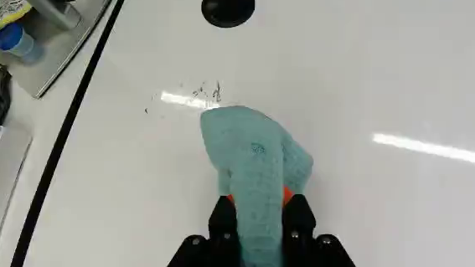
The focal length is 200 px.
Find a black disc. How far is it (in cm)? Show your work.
Location: (227, 7)
Endpoints: (201, 6), (255, 6)
Span in pixels = 255 - 201 = 54 px
Actual span ≈ 9.0 cm
Depth = focal length · actual span / span in pixels = 200 · 9.0 / 54 = 33.3 cm
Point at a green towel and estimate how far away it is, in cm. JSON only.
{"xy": [256, 156], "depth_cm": 12.0}
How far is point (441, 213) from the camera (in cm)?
24.6
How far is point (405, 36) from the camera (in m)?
0.302
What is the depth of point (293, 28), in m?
0.315
